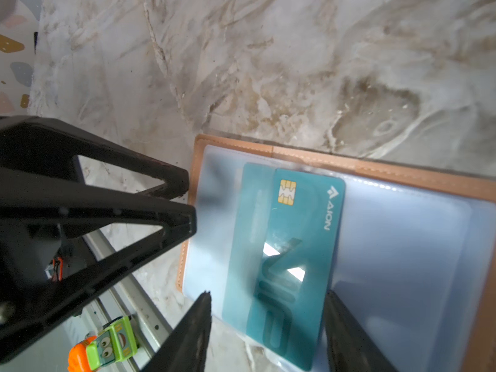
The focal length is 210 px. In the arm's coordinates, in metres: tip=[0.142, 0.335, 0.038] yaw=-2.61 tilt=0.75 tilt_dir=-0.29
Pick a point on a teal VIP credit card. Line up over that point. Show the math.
Teal VIP credit card: at (298, 225)
Where the gripper would land: (278, 293)
Error right in the image ≈ 0.011 m
Error up in the image ≈ 0.033 m
Image right, in the arm's axes = (cos(yaw), sin(yaw)) = (cos(-2.61), sin(-2.61)) = (-0.862, -0.507)
Image up, in the arm's axes = (-sin(yaw), cos(yaw)) = (0.507, -0.862)
Move = error right × image right + error up × image up = 0.011 × (-0.862, -0.507) + 0.033 × (0.507, -0.862) = (0.007, -0.034) m
New position = tip + move = (0.142, 0.335) + (0.007, -0.034) = (0.149, 0.301) m
Length of the move = √(0.007² + (-0.034)²) = 0.035 m
Lined up before moving (within 0.02 m)? 0.035 ≥ 0.02, so no
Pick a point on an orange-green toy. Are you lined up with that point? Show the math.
Orange-green toy: at (106, 348)
Where the gripper would land: (278, 293)
Error right in the image ≈ -0.148 m
Error up in the image ≈ -0.066 m
Image right, in the arm's axes = (cos(yaw), sin(yaw)) = (cos(-2.61), sin(-2.61)) = (-0.862, -0.507)
Image up, in the arm's axes = (-sin(yaw), cos(yaw)) = (0.507, -0.862)
Move = error right × image right + error up × image up = -0.148 × (-0.862, -0.507) + (-0.066) × (0.507, -0.862) = (0.094, 0.132) m
New position = tip + move = (0.142, 0.335) + (0.094, 0.132) = (0.236, 0.467) m
Length of the move = √(0.094² + 0.132²) = 0.162 m
Lined up (within 0.02 m)? 0.162 ≥ 0.02, so no
